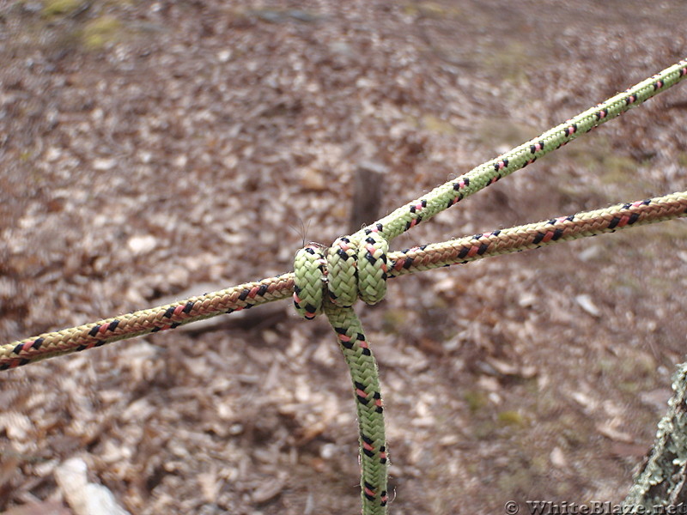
(1) Distance of the knot at (340, 273) from the lens?
Solution: 10.0cm
(2) Determine whether the point at (89, 338) is located at a distance greater than 7.5cm from the camera.
Solution: yes
(3) Between the point at (344, 324) and the knot at (340, 273), how far is it?
Solution: 0.8cm
